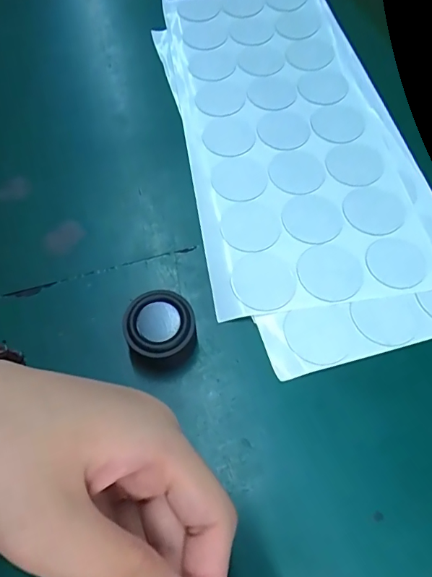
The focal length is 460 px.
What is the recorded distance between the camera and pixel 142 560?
13.9 centimetres

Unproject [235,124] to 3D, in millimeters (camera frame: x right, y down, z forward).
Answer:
(14, -122, 335)

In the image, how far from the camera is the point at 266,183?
1.035ft

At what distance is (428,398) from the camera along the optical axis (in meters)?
0.257

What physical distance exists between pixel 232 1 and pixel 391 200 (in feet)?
0.763

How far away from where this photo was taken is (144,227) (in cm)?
30.7

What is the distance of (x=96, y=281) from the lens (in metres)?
0.292

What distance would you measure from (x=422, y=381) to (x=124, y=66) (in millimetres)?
326

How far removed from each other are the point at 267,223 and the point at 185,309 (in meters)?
0.088

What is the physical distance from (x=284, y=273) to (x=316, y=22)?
23.9 cm

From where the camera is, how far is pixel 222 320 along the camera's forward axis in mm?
278

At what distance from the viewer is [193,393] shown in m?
0.260

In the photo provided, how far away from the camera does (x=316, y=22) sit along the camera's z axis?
38.3 cm

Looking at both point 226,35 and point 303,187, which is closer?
point 303,187

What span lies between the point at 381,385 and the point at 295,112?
206mm

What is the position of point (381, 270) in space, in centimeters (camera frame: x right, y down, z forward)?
(10.0, -1.1, 28.8)

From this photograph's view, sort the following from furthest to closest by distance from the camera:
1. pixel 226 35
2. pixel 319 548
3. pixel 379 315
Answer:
pixel 226 35
pixel 379 315
pixel 319 548

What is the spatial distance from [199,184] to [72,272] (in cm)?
10.7

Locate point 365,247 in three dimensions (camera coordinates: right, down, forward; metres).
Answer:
(0.094, -0.026, 0.296)

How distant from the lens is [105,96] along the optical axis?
375 millimetres

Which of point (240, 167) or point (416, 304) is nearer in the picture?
point (416, 304)

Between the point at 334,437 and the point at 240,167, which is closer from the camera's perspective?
the point at 334,437

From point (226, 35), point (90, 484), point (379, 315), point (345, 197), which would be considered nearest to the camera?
point (90, 484)
